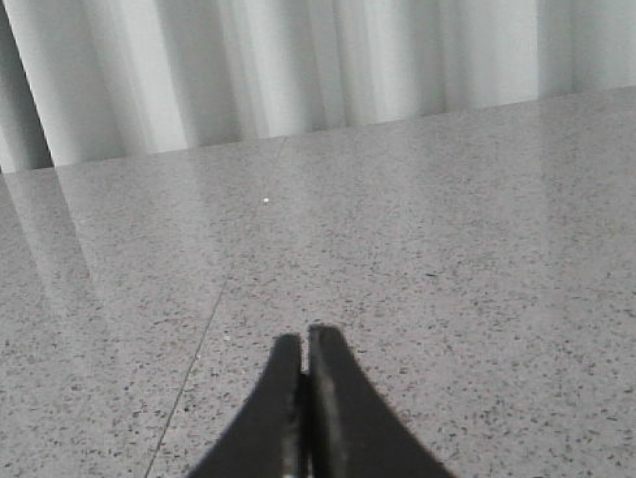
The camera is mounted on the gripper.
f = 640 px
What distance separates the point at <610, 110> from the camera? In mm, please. That's 604 millimetres.
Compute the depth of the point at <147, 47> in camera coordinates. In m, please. It's 0.676 metres away.
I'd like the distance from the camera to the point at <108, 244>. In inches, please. I'd say 19.1 inches.
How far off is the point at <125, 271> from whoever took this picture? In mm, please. 435 millimetres.
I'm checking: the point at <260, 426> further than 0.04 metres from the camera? yes
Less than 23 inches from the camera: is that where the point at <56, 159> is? no
